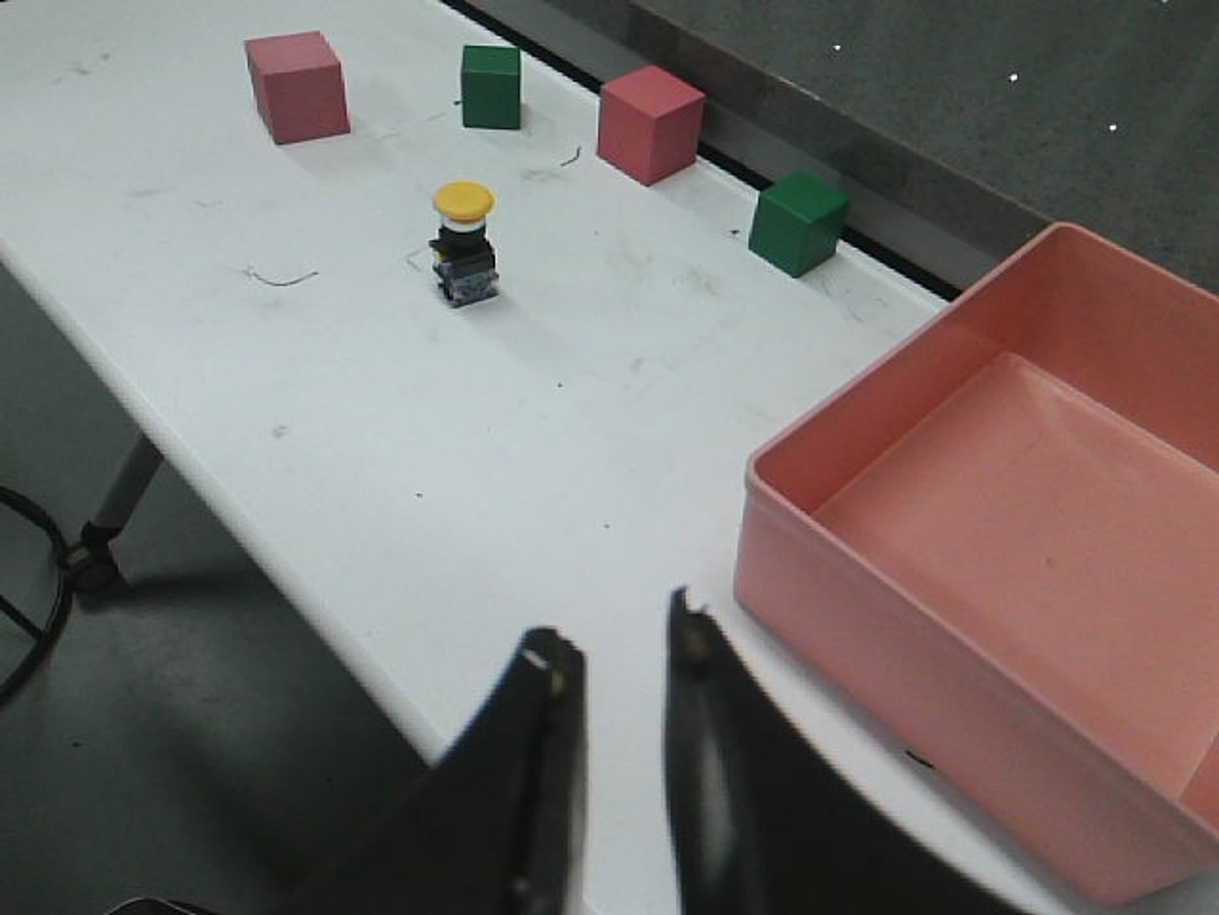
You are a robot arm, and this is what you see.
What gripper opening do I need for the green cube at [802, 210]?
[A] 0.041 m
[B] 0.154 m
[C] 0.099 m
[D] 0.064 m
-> [D] 0.064 m
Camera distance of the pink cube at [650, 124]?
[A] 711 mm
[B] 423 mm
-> [A] 711 mm
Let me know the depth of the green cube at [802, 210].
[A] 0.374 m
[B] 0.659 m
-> [B] 0.659 m
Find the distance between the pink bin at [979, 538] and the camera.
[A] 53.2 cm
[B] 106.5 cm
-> [A] 53.2 cm
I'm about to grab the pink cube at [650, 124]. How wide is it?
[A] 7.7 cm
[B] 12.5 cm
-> [A] 7.7 cm
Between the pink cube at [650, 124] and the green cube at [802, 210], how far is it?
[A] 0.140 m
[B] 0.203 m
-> [A] 0.140 m
